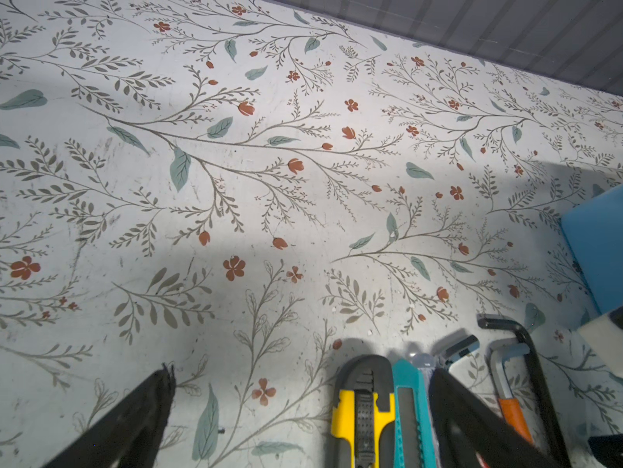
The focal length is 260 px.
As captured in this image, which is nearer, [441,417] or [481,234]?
[441,417]

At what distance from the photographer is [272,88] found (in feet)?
0.90

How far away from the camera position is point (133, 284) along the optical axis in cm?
17.0

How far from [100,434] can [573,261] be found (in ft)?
1.30

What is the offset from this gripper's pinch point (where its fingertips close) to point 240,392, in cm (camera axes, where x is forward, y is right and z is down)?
(7.0, -3.9, 4.2)

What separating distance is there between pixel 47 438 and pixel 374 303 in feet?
0.69

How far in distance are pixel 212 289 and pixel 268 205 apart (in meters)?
0.08

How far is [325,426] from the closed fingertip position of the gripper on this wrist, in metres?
0.10

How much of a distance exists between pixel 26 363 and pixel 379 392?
20.8 centimetres

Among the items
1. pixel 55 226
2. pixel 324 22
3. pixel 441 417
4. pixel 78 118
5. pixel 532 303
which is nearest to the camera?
pixel 441 417

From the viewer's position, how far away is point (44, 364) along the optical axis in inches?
5.60

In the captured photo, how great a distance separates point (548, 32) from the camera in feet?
1.39

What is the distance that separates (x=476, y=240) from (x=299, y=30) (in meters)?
0.30

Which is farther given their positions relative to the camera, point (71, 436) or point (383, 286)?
point (383, 286)

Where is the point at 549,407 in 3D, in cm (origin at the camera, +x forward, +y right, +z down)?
(21.0, 18.1, 12.4)

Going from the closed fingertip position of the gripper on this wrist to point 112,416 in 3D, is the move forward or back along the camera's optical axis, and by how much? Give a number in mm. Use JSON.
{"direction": "back", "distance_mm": 25}

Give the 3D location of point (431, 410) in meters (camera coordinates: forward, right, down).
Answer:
(0.096, 0.042, 0.059)

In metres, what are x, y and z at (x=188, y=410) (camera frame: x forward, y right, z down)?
(0.153, -0.073, 0.098)

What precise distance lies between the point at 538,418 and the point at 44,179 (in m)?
0.40

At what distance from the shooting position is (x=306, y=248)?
21.3cm

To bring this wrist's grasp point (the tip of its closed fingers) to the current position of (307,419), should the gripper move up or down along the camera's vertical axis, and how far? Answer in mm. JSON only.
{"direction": "down", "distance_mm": 60}

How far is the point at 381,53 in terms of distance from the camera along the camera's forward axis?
348mm

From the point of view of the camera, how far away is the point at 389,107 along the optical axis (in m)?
0.31

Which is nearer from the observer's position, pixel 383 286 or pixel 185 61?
pixel 383 286

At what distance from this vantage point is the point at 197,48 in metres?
0.27

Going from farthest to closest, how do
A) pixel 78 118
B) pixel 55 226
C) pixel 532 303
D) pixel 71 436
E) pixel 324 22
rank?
1. pixel 324 22
2. pixel 532 303
3. pixel 78 118
4. pixel 55 226
5. pixel 71 436

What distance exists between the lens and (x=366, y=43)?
0.35 m
